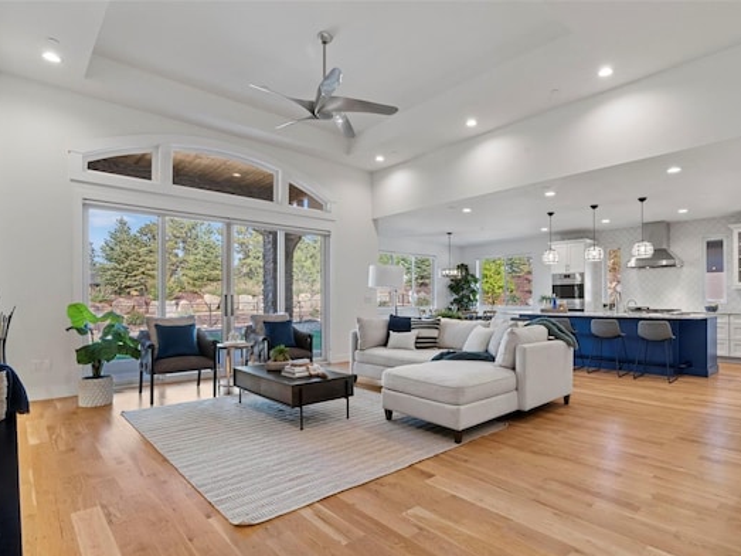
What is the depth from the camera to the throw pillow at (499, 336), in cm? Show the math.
Edge pixels: (506, 320), (489, 353)
True size across the view: about 38.0 cm
Size in pixels = sqrt((506 - 489)^2 + (353 - 320)^2) = 37 px
Focal length: about 430 px
Distance = focal length * true size / size in pixels = 430 * 38.0 / 37 = 441.6 cm
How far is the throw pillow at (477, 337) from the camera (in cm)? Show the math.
Edge pixels: (461, 350), (492, 329)
True size across the view: about 40.6 cm
Size in pixels = sqrt((492 - 461)^2 + (350 - 329)^2) = 37 px
Distance = focal length * true size / size in pixels = 430 * 40.6 / 37 = 471.8 cm
